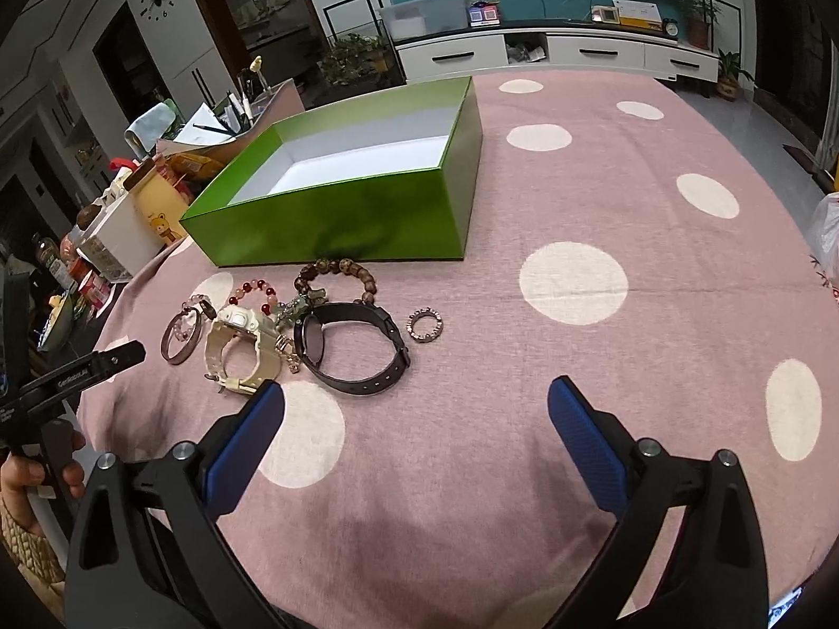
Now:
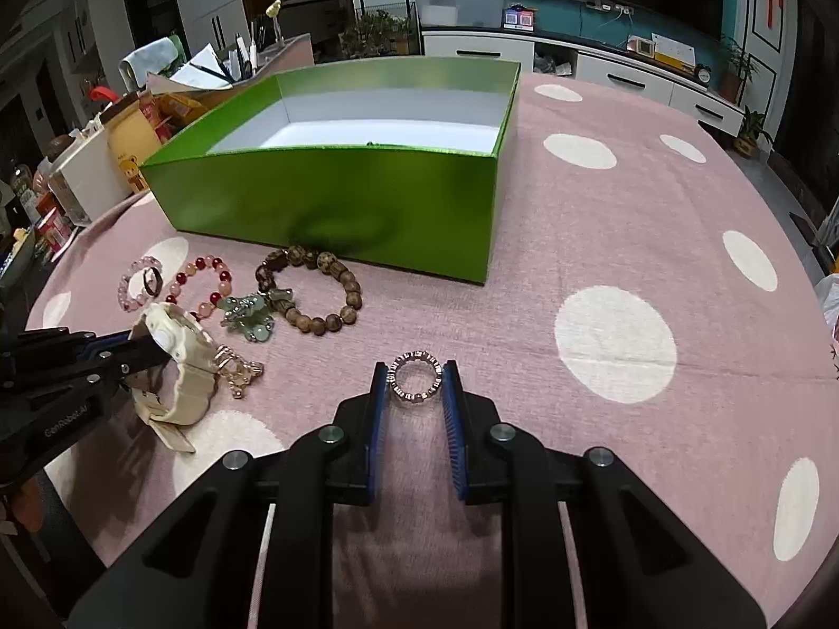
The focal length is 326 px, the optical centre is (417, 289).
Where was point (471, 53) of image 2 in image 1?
[445, 58]
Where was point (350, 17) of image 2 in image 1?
[324, 44]
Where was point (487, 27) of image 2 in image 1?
[455, 29]
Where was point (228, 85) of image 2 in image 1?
[231, 138]
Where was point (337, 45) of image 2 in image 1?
[317, 73]
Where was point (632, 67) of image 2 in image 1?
[600, 38]
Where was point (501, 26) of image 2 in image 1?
[468, 26]
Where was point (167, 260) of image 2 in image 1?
[214, 293]
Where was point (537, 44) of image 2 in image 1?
[506, 36]
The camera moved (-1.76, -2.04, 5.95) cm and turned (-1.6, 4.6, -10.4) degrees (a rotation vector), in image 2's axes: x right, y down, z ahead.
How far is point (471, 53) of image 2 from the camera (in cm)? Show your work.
In image 1: (445, 58)
Lens distortion: too large to triangulate
Estimated depth ≈ 138.7 cm
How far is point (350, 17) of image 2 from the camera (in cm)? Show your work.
In image 1: (324, 44)
Lens distortion: too large to triangulate
Estimated depth ≈ 155.0 cm
